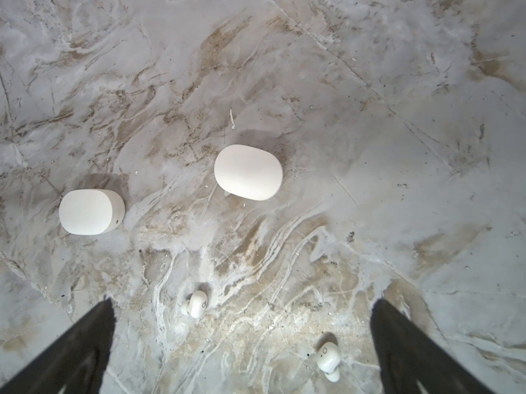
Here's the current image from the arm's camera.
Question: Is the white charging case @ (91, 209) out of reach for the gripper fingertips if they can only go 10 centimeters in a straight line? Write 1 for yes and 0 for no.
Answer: 1

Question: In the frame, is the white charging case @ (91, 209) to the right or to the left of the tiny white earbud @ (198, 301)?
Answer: Left.

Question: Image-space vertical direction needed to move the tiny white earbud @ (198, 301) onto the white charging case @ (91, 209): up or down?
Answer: Up.

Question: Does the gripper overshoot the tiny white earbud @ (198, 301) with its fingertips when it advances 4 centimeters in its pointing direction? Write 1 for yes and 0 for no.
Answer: 0

